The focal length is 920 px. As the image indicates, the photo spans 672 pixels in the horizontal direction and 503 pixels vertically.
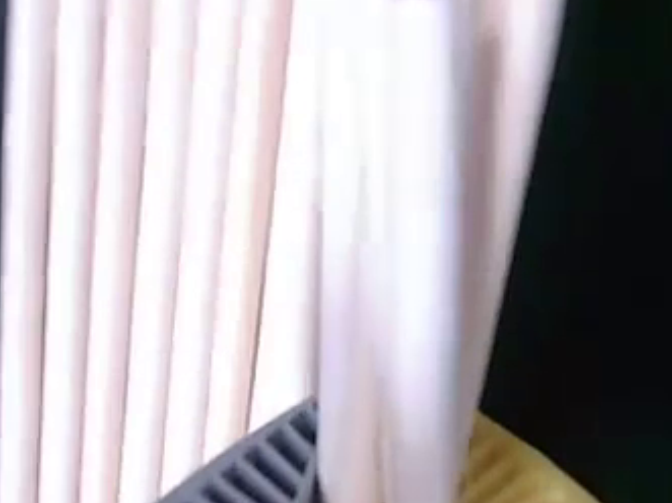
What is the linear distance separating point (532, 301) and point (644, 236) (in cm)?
1.6

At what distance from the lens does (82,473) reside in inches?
5.22

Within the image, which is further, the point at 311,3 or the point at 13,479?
the point at 13,479

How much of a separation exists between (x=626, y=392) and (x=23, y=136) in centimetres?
8.3

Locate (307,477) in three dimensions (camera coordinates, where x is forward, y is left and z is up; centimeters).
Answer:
(10.9, 0.3, -2.7)

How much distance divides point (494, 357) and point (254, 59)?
0.049 m

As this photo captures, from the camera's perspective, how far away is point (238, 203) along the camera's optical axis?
11.1cm

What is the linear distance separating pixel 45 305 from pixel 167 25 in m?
0.042

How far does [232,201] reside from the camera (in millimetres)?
111

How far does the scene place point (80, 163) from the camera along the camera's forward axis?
0.114m

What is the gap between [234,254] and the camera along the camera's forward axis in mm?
113

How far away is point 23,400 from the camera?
129 millimetres

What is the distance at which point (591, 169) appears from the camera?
110 mm

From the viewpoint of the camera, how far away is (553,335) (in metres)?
0.118

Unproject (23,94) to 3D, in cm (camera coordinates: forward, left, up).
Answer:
(11.5, 3.7, 1.9)

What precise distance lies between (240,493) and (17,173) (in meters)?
0.048

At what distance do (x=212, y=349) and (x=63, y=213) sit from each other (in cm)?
2.5

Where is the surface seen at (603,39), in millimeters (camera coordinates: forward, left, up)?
(105, -31, 25)

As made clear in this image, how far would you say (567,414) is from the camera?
0.397ft
